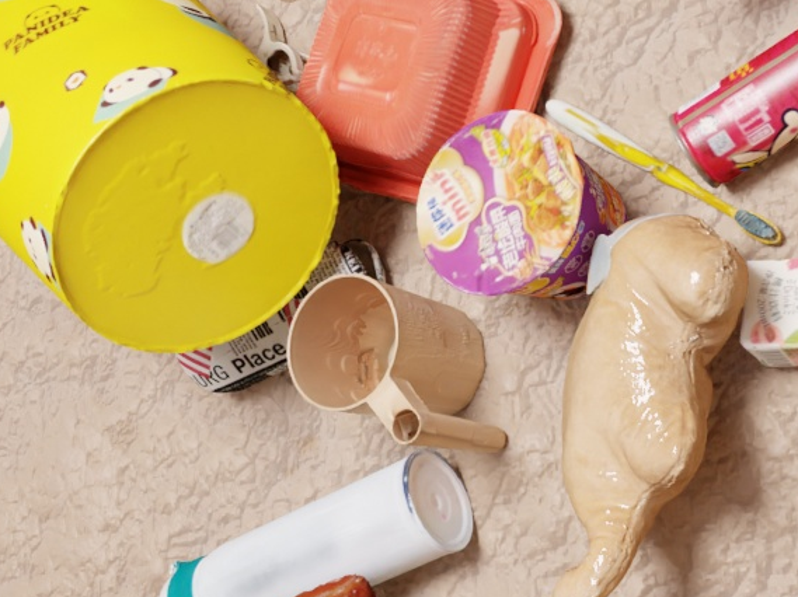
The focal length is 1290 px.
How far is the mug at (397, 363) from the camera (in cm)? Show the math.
Edge pixels: (287, 355), (507, 435)
Actual size ~ 14.6 cm
Size in pixels = sqrt((507 - 287)**2 + (435 - 355)**2) = 234 px
Distance = focal length * actual size / size in pixels = 1290 * 14.6 / 234 = 80.5 cm
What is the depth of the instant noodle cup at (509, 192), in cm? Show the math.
Edge pixels: (416, 203), (625, 204)
Actual size ~ 12.8 cm
Size in pixels = sqrt((625 - 416)**2 + (204 - 203)**2) = 209 px
Distance = focal length * actual size / size in pixels = 1290 * 12.8 / 209 = 79.0 cm
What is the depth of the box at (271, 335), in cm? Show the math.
Edge pixels: (197, 384), (379, 254)
Actual size ~ 15.4 cm
Size in pixels = sqrt((379 - 197)**2 + (384 - 254)**2) = 224 px
Distance = focal length * actual size / size in pixels = 1290 * 15.4 / 224 = 88.7 cm
